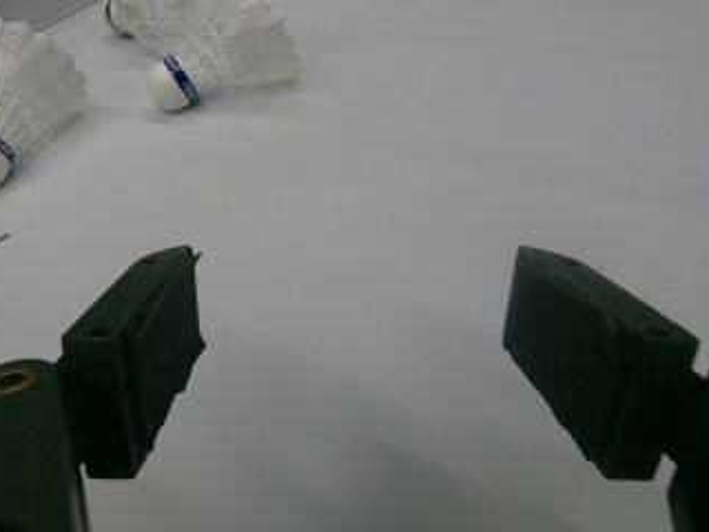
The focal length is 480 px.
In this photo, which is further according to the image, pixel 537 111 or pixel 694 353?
pixel 537 111

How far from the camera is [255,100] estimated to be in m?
0.26

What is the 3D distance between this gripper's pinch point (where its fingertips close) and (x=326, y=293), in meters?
0.06

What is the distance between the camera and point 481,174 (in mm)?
210

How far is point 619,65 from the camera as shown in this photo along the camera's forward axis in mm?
274

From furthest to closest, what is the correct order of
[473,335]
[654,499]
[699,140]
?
[699,140], [473,335], [654,499]

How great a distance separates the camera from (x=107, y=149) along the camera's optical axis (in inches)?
9.34

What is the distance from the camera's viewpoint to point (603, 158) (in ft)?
0.71

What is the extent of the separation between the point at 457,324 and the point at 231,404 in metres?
0.07

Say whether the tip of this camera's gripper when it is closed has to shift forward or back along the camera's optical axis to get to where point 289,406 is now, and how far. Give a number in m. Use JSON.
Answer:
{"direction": "forward", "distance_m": 0.025}

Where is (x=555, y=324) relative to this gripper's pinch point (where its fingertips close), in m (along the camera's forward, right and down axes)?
(-0.026, 0.036, 0.004)

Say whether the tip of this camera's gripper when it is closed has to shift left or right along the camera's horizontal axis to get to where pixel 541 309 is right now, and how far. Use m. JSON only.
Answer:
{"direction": "right", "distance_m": 0.035}

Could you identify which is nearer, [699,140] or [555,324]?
[555,324]

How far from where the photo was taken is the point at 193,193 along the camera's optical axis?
20.8 centimetres

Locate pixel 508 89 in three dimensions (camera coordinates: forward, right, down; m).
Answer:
(0.259, 0.080, -0.092)

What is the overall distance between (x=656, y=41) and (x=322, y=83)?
196 millimetres

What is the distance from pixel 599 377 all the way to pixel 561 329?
0.01m

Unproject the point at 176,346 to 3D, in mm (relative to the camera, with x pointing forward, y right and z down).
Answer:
(85, -32, 15)

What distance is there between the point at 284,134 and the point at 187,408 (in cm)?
14.8

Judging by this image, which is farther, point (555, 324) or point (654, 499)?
point (654, 499)

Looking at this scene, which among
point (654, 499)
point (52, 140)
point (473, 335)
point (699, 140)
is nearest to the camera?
point (654, 499)

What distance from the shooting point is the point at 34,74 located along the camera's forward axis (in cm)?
22.4

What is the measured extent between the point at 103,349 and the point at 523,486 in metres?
0.11

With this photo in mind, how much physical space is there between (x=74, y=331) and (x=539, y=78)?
0.27 metres

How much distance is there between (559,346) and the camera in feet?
0.28

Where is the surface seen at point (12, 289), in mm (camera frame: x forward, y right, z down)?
(172, -130, 9)

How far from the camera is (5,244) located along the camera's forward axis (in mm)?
190
